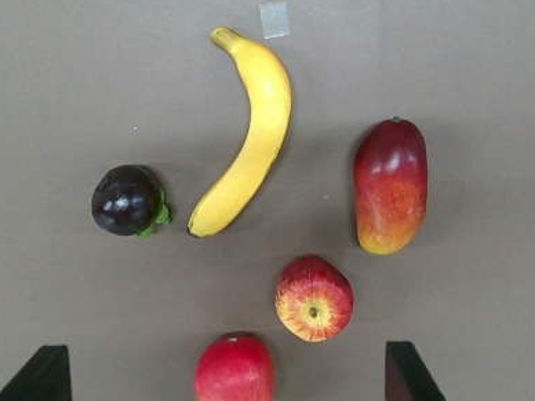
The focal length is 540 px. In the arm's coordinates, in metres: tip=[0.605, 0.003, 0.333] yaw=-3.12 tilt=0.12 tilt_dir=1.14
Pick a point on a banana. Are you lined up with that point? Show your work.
Banana: at (262, 72)
Going straight down, the gripper lands at: (271, 156)
Error right in the picture ≈ -0.006 m
Error up in the picture ≈ 0.072 m
Picture right, in the arm's axes = (cos(yaw), sin(yaw)) = (cos(-3.12), sin(-3.12)) = (-1.000, -0.022)
Picture up, in the arm's axes = (-sin(yaw), cos(yaw)) = (0.022, -1.000)
Move = error right × picture right + error up × picture up = -0.006 × (-1.000, -0.022) + 0.072 × (0.022, -1.000) = (0.008, -0.072) m
Goal = tip + move = (0.605, 0.003) + (0.008, -0.072) = (0.613, -0.069) m
Distance to move = √(0.008² + (-0.072)²) = 0.072 m
Lined up (within 0.02 m)? 0.072 ≥ 0.02, so no
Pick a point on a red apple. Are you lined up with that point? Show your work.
Red apple: at (313, 295)
Going straight down, the gripper lands at: (271, 156)
Error right in the picture ≈ 0.034 m
Error up in the picture ≈ -0.118 m
Picture right, in the arm's axes = (cos(yaw), sin(yaw)) = (cos(-3.12), sin(-3.12)) = (-1.000, -0.022)
Picture up, in the arm's axes = (-sin(yaw), cos(yaw)) = (0.022, -1.000)
Move = error right × picture right + error up × picture up = 0.034 × (-1.000, -0.022) + (-0.118) × (0.022, -1.000) = (-0.037, 0.117) m
Goal = tip + move = (0.605, 0.003) + (-0.037, 0.117) = (0.568, 0.120) m
Distance to move = √((-0.037)² + 0.117²) = 0.123 m
Lined up (within 0.02 m)? 0.123 ≥ 0.02, so no
